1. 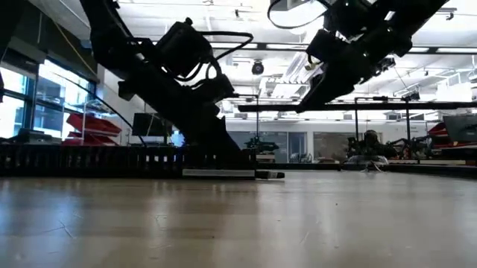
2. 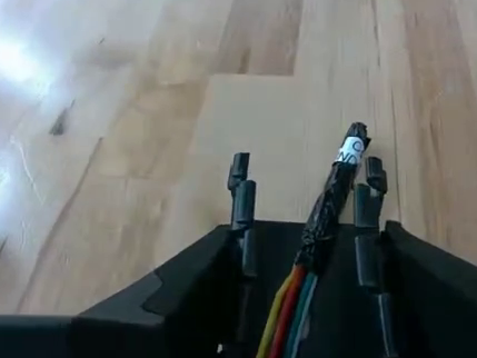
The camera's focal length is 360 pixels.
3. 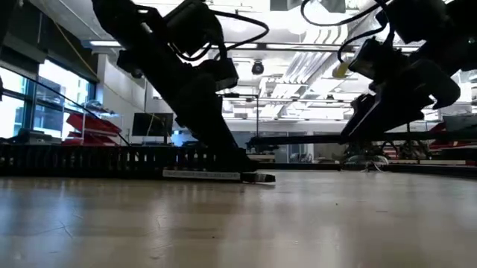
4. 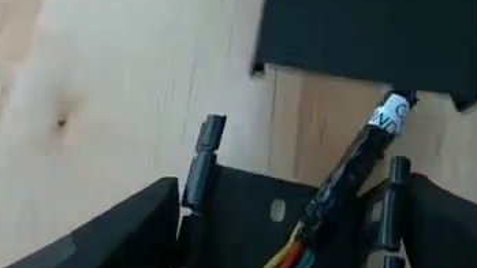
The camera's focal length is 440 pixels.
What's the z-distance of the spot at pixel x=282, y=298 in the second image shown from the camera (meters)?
roughly 0.106 meters

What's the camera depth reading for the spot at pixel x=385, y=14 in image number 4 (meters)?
roughly 0.106 meters

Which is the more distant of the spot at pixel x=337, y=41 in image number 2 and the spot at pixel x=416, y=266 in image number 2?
the spot at pixel x=337, y=41 in image number 2

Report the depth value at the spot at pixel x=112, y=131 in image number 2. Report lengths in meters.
roughly 0.181 meters

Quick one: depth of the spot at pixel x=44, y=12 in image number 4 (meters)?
roughly 0.175 meters

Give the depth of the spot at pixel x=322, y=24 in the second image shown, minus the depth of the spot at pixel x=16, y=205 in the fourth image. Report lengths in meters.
0.049 meters

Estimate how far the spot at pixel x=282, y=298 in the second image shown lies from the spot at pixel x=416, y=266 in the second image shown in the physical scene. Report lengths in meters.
roughly 0.042 meters

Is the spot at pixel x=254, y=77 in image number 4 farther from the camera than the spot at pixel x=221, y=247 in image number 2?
yes

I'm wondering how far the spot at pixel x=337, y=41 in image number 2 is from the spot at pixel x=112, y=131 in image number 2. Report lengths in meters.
roughly 0.125 meters

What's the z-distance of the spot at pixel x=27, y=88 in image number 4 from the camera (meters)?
roughly 0.164 meters

